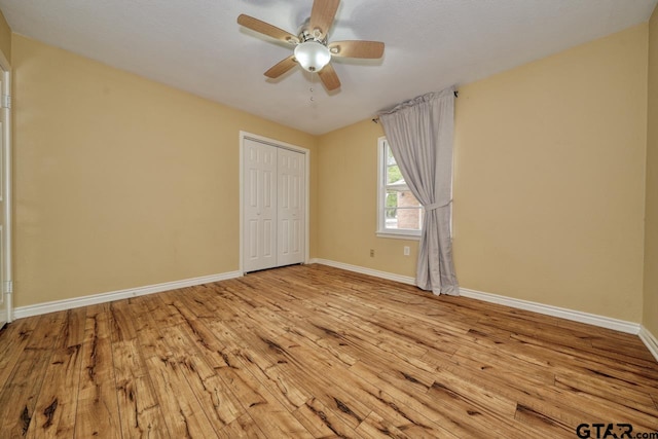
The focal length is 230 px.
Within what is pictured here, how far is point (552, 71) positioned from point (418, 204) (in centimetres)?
182

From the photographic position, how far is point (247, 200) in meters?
3.69

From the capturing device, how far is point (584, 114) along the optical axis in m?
2.08

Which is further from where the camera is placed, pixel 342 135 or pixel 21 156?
pixel 342 135

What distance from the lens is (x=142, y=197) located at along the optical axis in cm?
273

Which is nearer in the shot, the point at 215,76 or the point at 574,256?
the point at 574,256

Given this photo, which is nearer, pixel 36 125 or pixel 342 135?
pixel 36 125

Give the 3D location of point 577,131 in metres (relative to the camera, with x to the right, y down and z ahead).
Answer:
(2.23, -0.80, 2.11)

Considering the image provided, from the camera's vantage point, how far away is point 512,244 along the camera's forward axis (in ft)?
8.05

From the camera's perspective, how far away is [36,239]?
85.4 inches

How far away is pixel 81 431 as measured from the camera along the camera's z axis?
1.03m

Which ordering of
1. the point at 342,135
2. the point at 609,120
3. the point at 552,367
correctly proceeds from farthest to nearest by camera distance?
the point at 342,135 → the point at 609,120 → the point at 552,367

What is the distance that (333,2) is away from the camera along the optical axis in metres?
1.45

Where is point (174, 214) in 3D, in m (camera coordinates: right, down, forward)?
(-1.96, -0.07, 2.96)

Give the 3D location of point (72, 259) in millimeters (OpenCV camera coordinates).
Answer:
(-2556, 399, 2336)

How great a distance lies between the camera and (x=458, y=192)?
2818 millimetres

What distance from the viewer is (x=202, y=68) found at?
2.53m

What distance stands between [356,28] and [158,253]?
10.4ft

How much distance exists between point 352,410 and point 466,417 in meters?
0.54

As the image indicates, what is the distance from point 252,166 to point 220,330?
253 cm

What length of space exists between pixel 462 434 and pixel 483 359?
0.70m

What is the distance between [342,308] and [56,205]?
116 inches

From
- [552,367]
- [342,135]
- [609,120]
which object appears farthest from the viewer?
[342,135]
